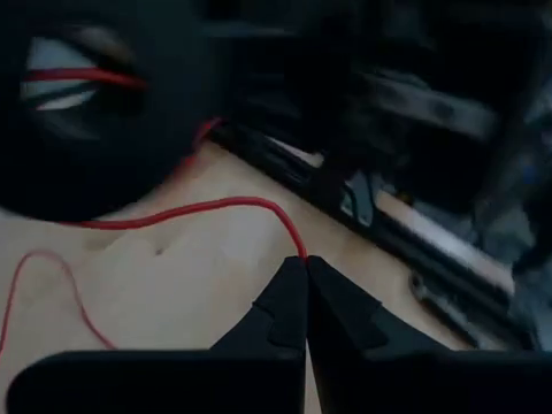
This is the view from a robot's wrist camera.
<question>What's the depth to the spot at (431, 41), in inches? Digits only.</question>
<answer>5</answer>
<question>What is the depth value of the spot at (69, 337), in inches? Digits only.</question>
<answer>11</answer>
<question>Tell me the distance from the viewpoint to the spot at (474, 128). Report lengths in inches. Digits only.</question>
<answer>5</answer>
<question>Checking: how far is the spot at (441, 359) from the spot at (185, 313), in inches? Digits only.</question>
<answer>13</answer>
<question>Where along the depth axis is the spot at (349, 311), counting from the camera, in inches? Digits only.</question>
<answer>3</answer>
<question>Please compute the straight-line distance between the spot at (308, 177) and the spot at (349, 311). Report lengths in inches. Digits only.</question>
<answer>20</answer>
